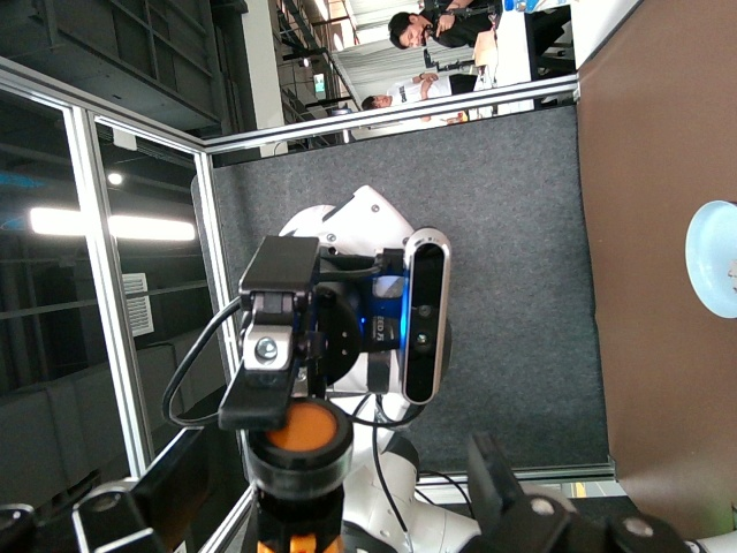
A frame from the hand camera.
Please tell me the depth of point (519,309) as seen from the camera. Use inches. Looks like 55.7 inches.
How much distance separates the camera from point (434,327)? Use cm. Somewhere near 28.0 centimeters.
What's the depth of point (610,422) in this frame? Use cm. That's 133.6 centimeters.
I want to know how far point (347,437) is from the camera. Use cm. The camera is 14.6 centimeters from point (347,437).
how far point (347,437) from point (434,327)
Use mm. 143 millimeters or so.
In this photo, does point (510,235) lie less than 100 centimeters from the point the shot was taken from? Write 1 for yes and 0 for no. 0
